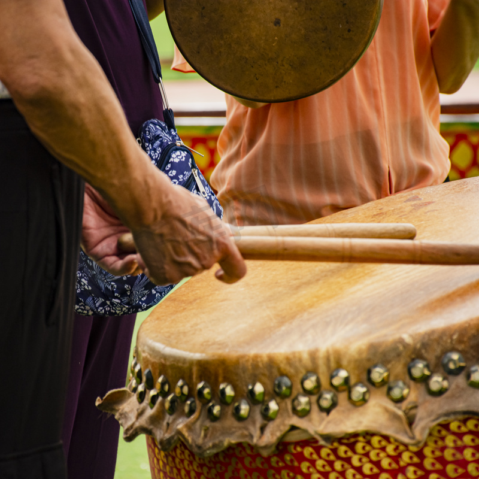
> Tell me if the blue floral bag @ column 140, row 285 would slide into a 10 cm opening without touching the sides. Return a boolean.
False
